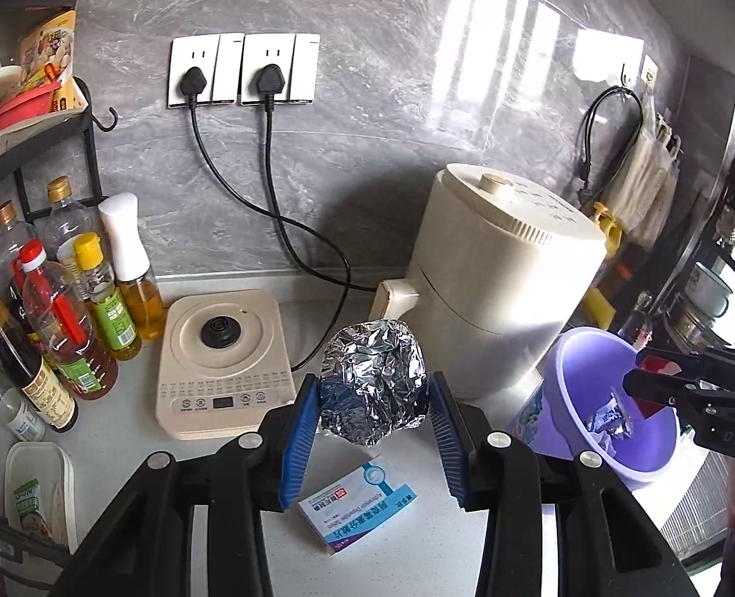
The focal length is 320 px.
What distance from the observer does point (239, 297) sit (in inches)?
17.32

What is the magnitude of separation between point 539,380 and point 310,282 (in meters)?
0.393

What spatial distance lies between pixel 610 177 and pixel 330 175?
558 mm

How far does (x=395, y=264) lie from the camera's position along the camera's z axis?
51.8 centimetres

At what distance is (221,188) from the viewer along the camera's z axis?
0.360m

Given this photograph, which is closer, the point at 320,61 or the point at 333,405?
the point at 333,405

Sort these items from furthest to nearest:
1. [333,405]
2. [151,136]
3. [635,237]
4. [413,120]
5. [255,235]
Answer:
[635,237] → [255,235] → [413,120] → [151,136] → [333,405]

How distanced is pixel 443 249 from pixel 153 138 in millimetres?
373

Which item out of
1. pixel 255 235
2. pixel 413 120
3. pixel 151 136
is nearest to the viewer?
pixel 151 136

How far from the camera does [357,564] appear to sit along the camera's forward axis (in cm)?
22.5

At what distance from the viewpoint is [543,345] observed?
0.348 m

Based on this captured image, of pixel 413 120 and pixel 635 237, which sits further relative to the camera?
pixel 635 237

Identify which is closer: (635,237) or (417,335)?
(417,335)

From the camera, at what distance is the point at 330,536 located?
8.98 inches

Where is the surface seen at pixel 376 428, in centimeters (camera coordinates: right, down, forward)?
(0.3, 4.9, 11.4)

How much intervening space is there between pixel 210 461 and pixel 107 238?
369 millimetres

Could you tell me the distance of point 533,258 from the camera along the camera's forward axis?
256 mm

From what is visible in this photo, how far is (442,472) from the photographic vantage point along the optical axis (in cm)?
31.5

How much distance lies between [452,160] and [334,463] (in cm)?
42.3

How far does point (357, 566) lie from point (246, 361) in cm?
26.3

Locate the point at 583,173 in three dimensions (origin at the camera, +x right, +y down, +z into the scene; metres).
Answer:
(0.406, -0.237, 0.462)

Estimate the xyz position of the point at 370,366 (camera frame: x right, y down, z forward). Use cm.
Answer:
(0.1, 2.5, 11.5)

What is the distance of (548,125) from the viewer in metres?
0.400
